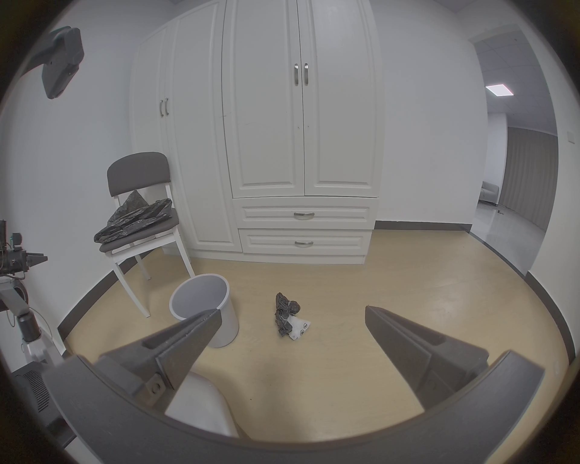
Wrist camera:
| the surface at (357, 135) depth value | 0.635 meters |
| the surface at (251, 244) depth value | 0.970 meters |
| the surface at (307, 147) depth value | 0.690 meters |
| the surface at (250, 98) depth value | 0.599 meters |
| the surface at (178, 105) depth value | 0.610 meters |
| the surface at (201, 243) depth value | 1.016 meters |
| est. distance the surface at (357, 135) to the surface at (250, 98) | 0.541 meters |
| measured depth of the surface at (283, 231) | 0.905 meters |
